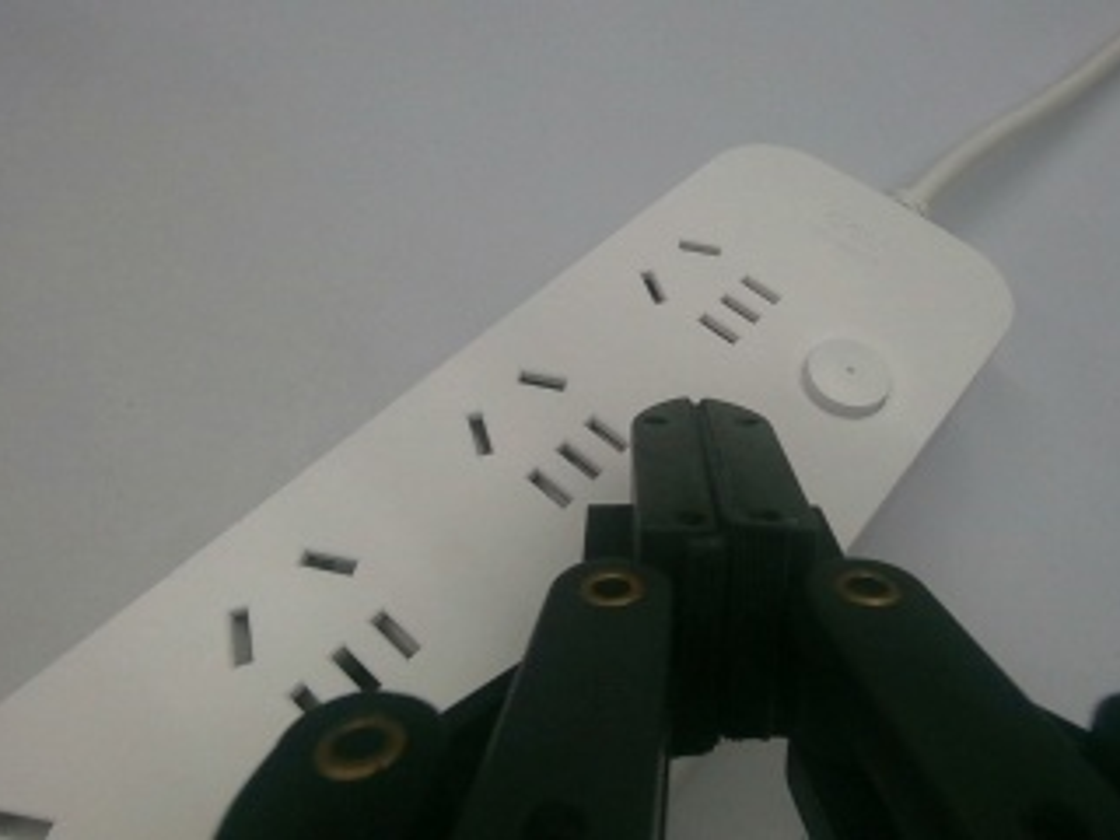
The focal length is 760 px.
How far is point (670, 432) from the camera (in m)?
0.094
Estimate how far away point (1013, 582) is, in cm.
14.5
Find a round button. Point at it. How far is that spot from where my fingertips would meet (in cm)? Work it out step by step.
Where the fingertips would meet: at (671, 463), depth ≈ 11.2 cm
Round button: at (845, 376), depth ≈ 12.7 cm
Forward = object depth - fingertip depth = 12.7 - 11.2 = 1.5 cm
Right of the fingertips ≈ 3.0 cm
Down from the fingertips ≈ -1.4 cm
Total distance = √(forward² + right² + down²) = √(1.5² + 3.0² + (-1.4)²) = 3.6 cm
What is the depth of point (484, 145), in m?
0.205
